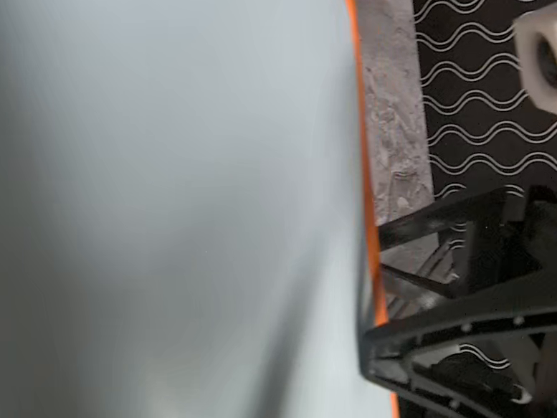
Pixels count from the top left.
How far into the scene is the surface at column 408, row 191, counting from the camera, in centimetres? Don't use digits.

Fifty-seven centimetres

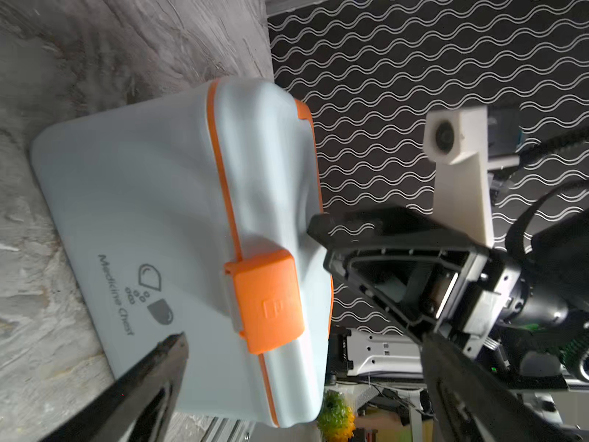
How far into the scene is the surface at column 504, row 404, counting from the camera, in centimetres? Don't use digits.

Six centimetres

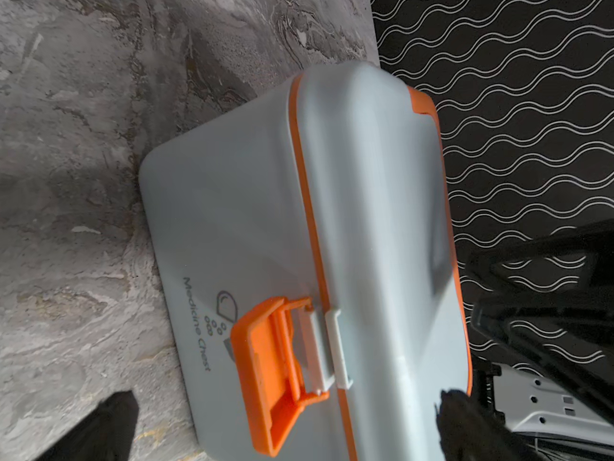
How far into the scene is the surface at column 105, row 372, counting from the camera, in centimetres? Don't use digits.

Seventeen centimetres

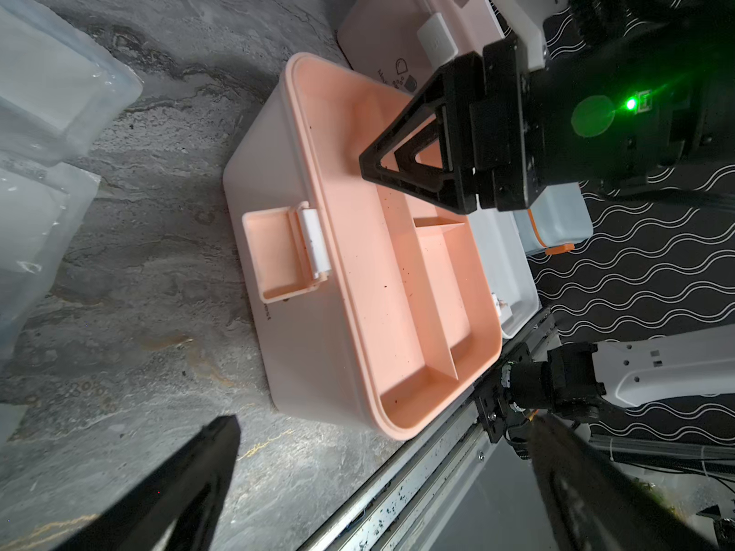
How far into the scene is the surface at column 547, row 482, counting from the camera, in centimetres? Don't use digits.

Nine centimetres

